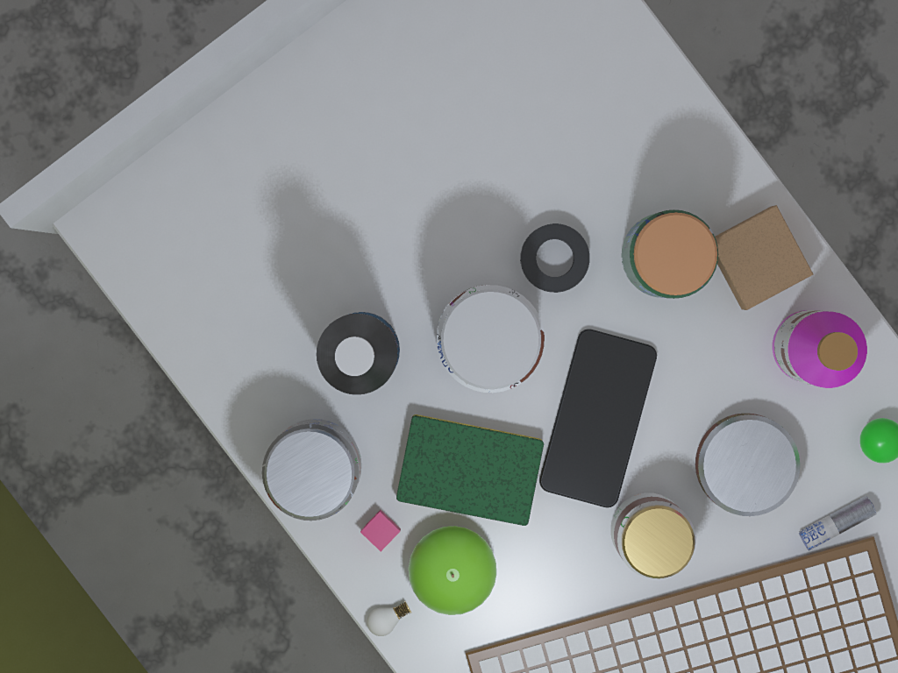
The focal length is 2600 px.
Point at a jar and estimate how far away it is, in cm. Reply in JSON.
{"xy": [490, 338], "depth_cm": 206.3}
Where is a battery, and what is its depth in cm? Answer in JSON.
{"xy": [837, 522], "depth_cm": 218.2}
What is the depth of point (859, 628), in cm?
218.5
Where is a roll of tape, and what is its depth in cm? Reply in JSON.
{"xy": [575, 268], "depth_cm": 217.6}
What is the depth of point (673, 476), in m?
2.199
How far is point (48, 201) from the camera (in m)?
2.047
